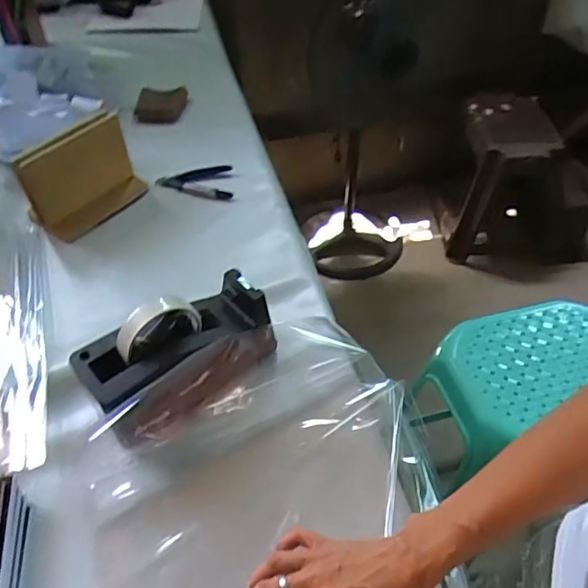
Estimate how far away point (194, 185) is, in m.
0.808
